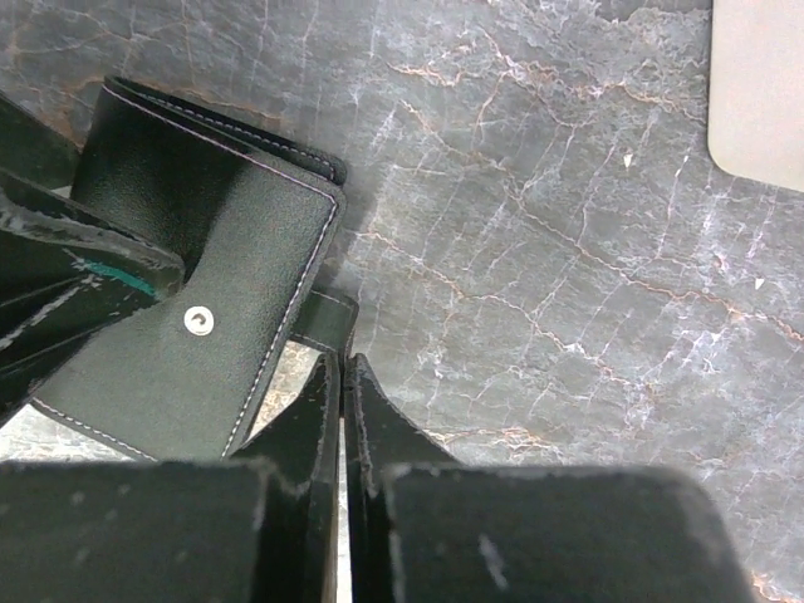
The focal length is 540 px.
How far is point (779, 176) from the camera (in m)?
0.151
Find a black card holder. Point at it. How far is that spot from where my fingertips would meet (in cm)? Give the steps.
Where the fingertips would meet: at (343, 364), depth ≈ 15.0 cm
Black card holder: at (228, 194), depth ≈ 14.8 cm
Forward = object depth - fingertip depth = 14.8 - 15.0 = -0.2 cm
Right of the fingertips ≈ -3.1 cm
Down from the fingertips ≈ -4.6 cm
Distance = √(forward² + right² + down²) = √((-0.2)² + (-3.1)² + (-4.6)²) = 5.6 cm
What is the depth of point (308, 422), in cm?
9.6
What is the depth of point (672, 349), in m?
0.203
